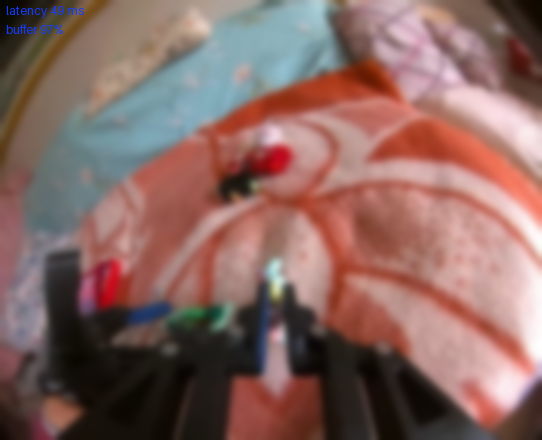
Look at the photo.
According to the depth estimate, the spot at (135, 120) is 47 centimeters from the camera.
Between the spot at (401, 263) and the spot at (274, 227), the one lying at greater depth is the spot at (274, 227).
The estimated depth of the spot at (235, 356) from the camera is 6 centimeters.
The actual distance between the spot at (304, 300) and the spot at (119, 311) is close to 20 centimeters.
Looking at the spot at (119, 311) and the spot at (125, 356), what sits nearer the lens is the spot at (125, 356).
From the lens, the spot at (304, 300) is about 16 centimeters away.
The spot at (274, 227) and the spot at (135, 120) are 54 centimeters apart.
